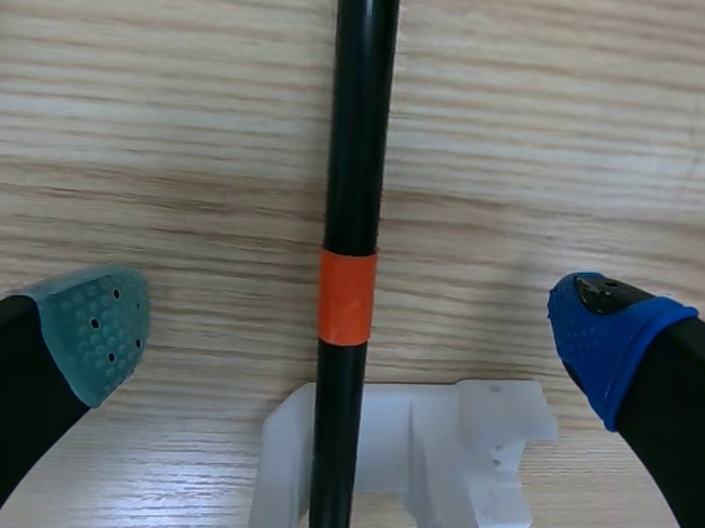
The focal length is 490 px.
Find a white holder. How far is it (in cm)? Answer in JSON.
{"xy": [438, 444], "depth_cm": 13.9}
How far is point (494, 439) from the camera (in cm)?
13.9
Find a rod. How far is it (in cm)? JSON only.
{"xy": [368, 0], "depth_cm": 8.8}
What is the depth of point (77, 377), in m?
0.089
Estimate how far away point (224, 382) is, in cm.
15.0
